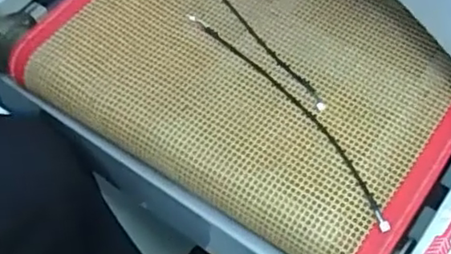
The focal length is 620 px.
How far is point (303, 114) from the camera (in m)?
0.538
